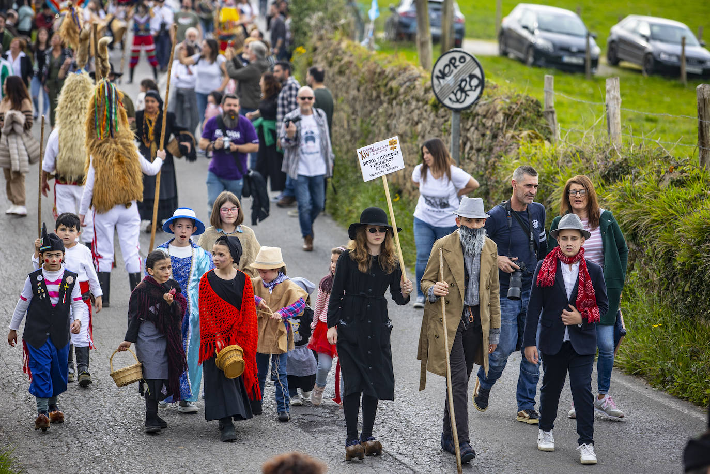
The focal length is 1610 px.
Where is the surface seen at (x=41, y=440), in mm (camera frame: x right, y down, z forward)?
(-2327, 1508, 11906)

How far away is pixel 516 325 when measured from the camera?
44.4 feet

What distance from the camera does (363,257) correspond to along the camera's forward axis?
11.7 meters

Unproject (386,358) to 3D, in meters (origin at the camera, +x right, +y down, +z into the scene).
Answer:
(0.23, 0.88, 11.67)

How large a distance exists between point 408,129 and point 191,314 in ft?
43.3

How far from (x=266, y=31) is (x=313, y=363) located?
4705cm

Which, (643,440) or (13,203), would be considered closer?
(643,440)

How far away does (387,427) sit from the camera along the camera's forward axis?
12797 millimetres

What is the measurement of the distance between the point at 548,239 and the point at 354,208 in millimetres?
12206

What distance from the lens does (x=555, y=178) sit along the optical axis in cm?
1866

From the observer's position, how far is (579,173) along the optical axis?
60.3ft

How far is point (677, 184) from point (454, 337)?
211 inches

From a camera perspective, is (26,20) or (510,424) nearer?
(510,424)

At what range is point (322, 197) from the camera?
23.0 metres

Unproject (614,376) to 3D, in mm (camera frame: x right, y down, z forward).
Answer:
(2458, 1321, 15234)

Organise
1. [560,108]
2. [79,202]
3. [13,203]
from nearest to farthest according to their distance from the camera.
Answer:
[79,202]
[13,203]
[560,108]

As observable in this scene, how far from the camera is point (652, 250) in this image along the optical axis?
15.5 metres

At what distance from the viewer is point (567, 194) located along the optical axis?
1321cm

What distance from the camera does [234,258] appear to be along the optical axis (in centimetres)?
1244

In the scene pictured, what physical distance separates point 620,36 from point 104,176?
38.5 m

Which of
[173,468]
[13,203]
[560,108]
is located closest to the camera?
[173,468]

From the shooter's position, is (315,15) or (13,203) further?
(315,15)

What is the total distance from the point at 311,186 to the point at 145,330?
420 inches
